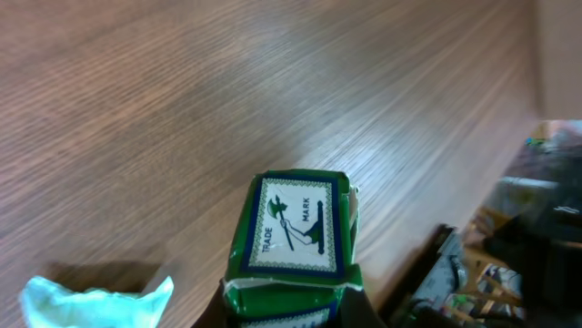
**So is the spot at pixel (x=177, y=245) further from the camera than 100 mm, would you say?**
yes

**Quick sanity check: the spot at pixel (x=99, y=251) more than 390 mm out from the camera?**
no

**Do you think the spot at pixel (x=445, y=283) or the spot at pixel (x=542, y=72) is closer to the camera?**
the spot at pixel (x=445, y=283)

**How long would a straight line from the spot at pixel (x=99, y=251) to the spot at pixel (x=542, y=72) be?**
768 mm

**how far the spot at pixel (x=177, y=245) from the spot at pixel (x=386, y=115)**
256 mm

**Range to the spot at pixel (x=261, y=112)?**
250 mm

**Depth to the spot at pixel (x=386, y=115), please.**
339 mm

